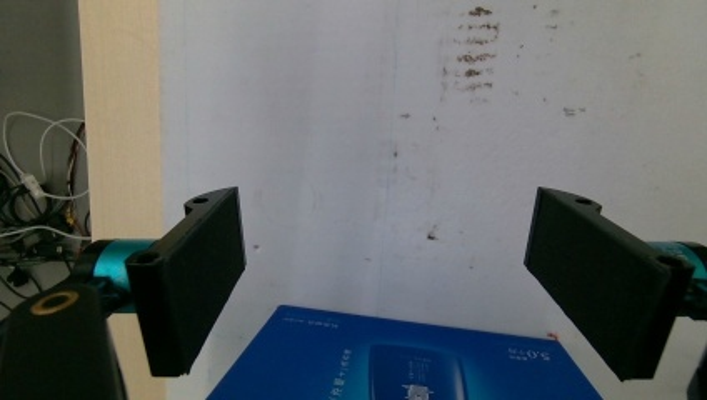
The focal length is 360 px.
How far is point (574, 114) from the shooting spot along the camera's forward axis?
276mm

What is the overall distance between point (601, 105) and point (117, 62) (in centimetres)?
41.9

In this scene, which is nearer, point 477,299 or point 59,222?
point 477,299

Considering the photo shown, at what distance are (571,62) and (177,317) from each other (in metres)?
0.31

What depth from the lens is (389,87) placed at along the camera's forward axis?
11.41 inches

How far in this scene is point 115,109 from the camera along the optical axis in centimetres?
34.5

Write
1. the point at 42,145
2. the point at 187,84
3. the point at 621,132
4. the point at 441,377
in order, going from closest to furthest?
1. the point at 441,377
2. the point at 621,132
3. the point at 187,84
4. the point at 42,145

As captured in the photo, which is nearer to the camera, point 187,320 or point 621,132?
point 187,320

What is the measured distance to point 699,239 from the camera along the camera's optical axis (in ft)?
0.92

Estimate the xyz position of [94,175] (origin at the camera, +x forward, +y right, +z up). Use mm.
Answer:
(361, -261, 25)

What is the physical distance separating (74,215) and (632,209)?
4.228 feet

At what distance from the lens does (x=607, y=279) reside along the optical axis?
0.08 m

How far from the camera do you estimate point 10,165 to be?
106.8 cm

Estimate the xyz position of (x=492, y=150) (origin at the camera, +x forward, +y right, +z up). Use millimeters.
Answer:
(287, 111, 39)

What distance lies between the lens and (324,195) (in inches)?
12.22

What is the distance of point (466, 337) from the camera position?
0.987 feet

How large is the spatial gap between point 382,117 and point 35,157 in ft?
4.06
